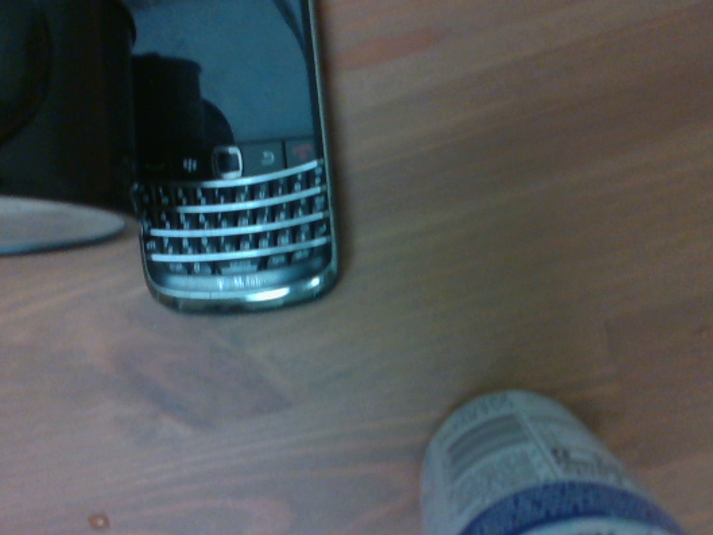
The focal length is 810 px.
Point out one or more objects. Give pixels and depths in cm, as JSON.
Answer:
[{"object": "dark BlackBerry phone", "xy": [227, 143], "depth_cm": 26.6}, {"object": "can", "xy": [551, 519], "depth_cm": 18.7}]

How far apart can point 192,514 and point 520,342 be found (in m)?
0.128

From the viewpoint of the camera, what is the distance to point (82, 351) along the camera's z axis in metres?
0.287

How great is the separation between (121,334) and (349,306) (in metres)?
0.080

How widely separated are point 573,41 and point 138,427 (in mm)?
199

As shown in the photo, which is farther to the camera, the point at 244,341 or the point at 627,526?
the point at 244,341

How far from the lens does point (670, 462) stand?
0.923 ft

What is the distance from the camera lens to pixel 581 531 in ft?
0.591

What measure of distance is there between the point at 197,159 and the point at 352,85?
5.9 centimetres

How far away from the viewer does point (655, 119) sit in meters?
0.277

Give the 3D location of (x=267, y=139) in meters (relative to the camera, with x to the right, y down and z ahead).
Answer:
(-0.029, -0.042, 0.266)

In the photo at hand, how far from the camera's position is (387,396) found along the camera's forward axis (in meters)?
0.280

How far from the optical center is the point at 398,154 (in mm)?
282

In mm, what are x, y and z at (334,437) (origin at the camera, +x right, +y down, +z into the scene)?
(-7, 58, 281)

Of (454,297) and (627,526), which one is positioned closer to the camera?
(627,526)

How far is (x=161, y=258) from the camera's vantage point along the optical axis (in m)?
0.271

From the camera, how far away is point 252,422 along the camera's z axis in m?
0.283
